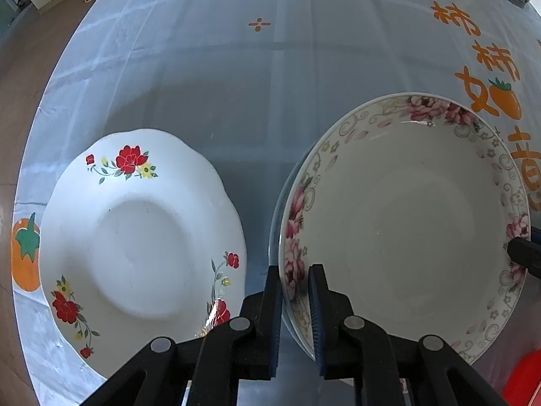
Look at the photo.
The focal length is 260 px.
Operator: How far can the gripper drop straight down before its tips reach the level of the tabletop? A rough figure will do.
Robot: 3cm
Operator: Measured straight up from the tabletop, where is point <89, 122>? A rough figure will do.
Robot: 0cm
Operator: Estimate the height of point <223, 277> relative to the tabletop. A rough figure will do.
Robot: 2cm
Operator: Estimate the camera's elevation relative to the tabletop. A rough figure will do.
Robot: 17cm
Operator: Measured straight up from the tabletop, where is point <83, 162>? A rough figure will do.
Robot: 3cm
